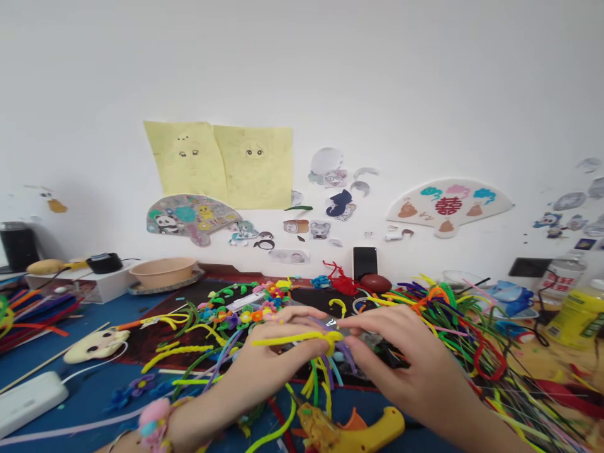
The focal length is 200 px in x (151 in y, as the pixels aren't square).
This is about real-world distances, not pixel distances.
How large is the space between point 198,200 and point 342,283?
55.3cm

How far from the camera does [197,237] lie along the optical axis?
2.234ft

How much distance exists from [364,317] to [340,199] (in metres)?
0.474

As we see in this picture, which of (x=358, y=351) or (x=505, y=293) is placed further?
(x=505, y=293)

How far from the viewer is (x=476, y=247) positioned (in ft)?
2.024

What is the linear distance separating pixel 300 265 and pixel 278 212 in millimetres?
256

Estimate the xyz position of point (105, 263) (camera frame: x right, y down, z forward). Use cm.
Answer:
(-56.7, 14.2, 57.1)

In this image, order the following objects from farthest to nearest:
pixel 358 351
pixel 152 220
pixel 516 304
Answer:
pixel 152 220, pixel 516 304, pixel 358 351

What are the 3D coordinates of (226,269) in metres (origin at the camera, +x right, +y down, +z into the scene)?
(-0.275, 0.209, 0.719)

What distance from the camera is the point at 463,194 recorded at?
0.561 m

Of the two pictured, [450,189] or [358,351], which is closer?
[358,351]

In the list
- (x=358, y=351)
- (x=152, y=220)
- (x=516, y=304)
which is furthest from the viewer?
(x=152, y=220)

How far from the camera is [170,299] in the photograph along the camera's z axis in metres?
0.522

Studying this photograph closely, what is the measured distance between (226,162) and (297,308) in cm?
55.4

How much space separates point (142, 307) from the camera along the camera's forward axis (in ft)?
1.691

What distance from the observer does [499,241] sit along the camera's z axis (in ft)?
2.011

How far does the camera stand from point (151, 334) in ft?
1.341

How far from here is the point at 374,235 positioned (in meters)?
0.624

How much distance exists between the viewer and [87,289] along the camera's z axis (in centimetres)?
59.5

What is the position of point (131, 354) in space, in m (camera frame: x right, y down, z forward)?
(-0.323, 0.321, 0.367)

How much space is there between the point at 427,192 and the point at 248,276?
670 millimetres

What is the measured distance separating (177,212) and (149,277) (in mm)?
273

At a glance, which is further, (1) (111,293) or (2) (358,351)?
(1) (111,293)
